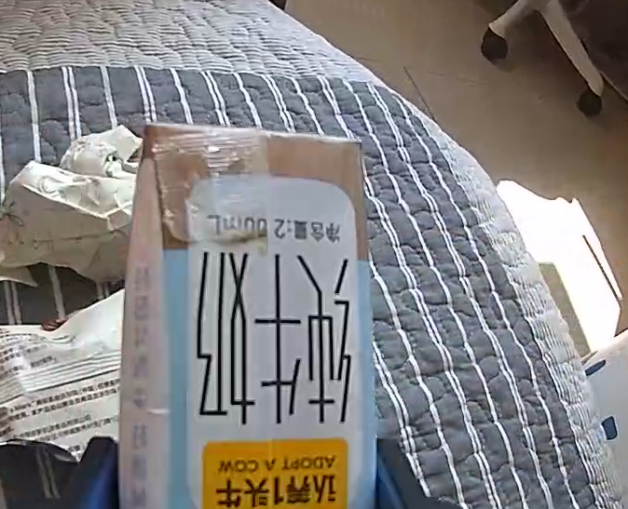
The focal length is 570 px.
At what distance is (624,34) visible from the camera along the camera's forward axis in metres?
1.650

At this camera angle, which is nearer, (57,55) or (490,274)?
(57,55)

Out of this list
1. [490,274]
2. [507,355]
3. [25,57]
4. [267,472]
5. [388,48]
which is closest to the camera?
[267,472]

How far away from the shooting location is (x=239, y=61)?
0.362 metres

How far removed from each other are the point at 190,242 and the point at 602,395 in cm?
38.4

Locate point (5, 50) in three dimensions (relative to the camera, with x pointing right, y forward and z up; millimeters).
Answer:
(-174, 283, 123)

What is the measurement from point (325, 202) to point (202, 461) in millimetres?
54

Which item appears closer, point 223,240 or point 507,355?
point 223,240

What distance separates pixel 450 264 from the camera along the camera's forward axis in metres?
0.350

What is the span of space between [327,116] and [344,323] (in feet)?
0.911

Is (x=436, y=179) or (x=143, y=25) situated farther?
(x=436, y=179)

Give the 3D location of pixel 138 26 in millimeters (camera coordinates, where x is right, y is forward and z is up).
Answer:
(-109, 339, 150)

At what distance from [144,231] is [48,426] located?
115mm

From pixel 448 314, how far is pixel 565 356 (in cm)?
9.9

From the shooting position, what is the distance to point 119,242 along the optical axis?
0.230m

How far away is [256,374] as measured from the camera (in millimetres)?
99

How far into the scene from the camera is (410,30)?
1.091 metres

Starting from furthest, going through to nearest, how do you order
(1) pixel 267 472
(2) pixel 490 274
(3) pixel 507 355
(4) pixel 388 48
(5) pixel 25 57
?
(4) pixel 388 48
(2) pixel 490 274
(3) pixel 507 355
(5) pixel 25 57
(1) pixel 267 472

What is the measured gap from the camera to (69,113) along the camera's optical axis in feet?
0.915

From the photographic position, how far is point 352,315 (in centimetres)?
10.8

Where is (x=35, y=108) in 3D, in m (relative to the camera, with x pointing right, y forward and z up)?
(-0.144, 0.271, 0.081)

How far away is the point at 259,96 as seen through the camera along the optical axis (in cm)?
34.5

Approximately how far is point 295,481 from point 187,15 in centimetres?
35.0
